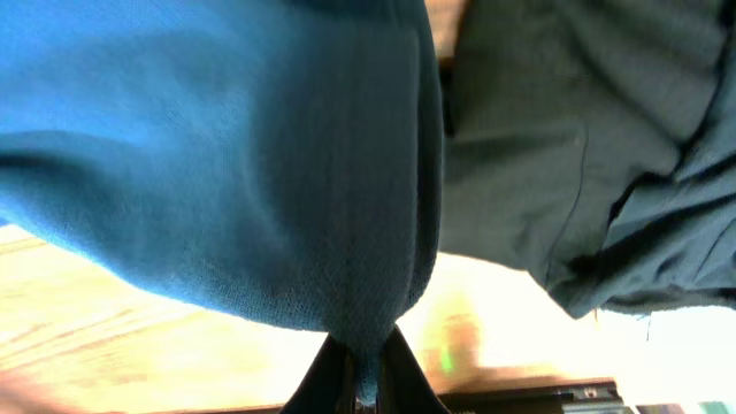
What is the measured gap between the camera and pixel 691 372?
0.32 metres

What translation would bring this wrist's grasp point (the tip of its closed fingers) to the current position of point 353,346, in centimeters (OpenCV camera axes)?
(-0.2, -0.3, -1.1)

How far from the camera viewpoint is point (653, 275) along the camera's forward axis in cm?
21.2

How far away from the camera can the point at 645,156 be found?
0.17m

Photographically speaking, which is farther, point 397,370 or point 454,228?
point 454,228

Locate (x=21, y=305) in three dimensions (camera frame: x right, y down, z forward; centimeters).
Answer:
(-29.5, 8.6, 31.8)

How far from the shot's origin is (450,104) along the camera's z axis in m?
0.17

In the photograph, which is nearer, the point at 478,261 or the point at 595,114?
the point at 595,114

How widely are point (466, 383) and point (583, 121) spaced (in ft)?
0.94

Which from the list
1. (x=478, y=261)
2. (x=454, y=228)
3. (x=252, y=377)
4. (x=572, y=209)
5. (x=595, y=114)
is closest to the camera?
(x=595, y=114)

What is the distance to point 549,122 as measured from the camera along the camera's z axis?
160 millimetres

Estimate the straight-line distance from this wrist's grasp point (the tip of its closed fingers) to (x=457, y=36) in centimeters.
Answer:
12.8

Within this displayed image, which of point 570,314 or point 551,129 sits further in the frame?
point 570,314

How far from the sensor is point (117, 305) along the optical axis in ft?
1.01

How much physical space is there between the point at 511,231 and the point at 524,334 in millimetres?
130

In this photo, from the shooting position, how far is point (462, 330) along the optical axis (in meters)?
0.30

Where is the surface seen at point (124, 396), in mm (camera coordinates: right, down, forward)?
(-282, 224, 434)

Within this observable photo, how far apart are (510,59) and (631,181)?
8.7cm

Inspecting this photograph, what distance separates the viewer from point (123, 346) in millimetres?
355

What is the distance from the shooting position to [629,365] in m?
0.32

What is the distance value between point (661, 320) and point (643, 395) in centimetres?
16.0

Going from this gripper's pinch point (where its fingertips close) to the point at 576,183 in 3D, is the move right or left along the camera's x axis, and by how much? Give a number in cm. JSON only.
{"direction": "right", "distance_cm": 10.3}

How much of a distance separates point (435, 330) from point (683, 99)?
0.22 meters

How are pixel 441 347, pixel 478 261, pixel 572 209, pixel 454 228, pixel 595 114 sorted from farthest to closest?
1. pixel 441 347
2. pixel 478 261
3. pixel 454 228
4. pixel 572 209
5. pixel 595 114

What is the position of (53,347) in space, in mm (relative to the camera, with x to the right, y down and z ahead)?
(-308, 141, 365)

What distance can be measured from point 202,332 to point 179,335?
0.02m

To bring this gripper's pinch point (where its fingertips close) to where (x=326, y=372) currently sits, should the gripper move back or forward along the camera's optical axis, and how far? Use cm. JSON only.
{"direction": "back", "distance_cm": 2.9}
